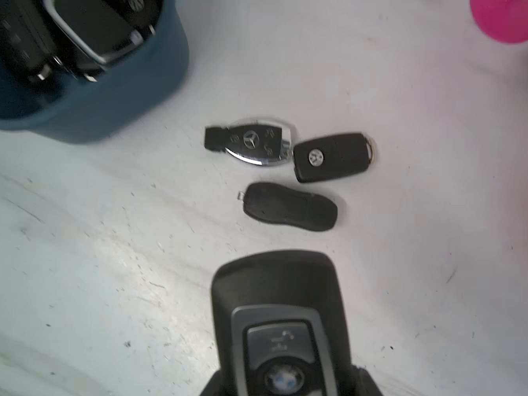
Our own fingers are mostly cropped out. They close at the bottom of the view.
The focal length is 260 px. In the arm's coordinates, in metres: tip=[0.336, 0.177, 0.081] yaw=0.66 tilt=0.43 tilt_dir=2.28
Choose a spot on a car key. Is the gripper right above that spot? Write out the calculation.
Car key: at (278, 326)
Spot straight below the gripper: (292, 386)
Gap right in the image ≈ -0.004 m
Gap up in the image ≈ 0.029 m
Image right, in the arm's axes = (cos(yaw), sin(yaw)) = (cos(0.66), sin(0.66)) = (0.790, 0.613)
Image up, in the arm's axes = (-sin(yaw), cos(yaw)) = (-0.613, 0.790)
Move = gap right × image right + gap up × image up = -0.004 × (0.790, 0.613) + 0.029 × (-0.613, 0.790) = (-0.021, 0.020) m
Goal = tip + move = (0.336, 0.177) + (-0.021, 0.020) = (0.315, 0.197) m
Length of the move = √((-0.021)² + 0.020²) = 0.029 m
Lined up (within 0.02 m)? 0.029 ≥ 0.02, so no
